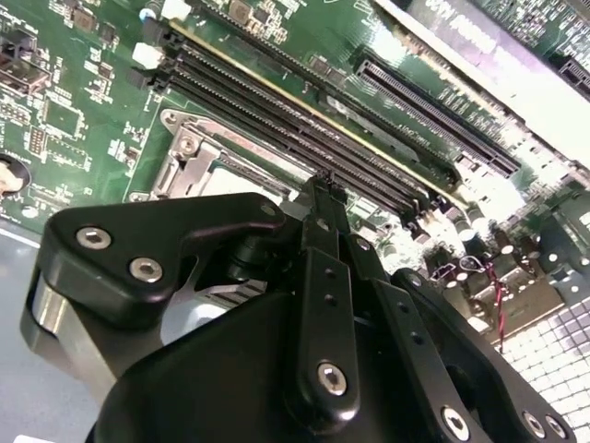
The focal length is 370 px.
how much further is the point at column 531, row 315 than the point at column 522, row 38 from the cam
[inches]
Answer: It's 2.1 inches farther away.
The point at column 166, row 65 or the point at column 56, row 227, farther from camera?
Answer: The point at column 166, row 65 is more distant.
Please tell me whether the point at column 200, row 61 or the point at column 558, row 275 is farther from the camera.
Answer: The point at column 558, row 275 is more distant.
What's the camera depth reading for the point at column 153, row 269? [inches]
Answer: Around 2.8 inches.
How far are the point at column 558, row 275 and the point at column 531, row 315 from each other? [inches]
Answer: I get 1.0 inches.
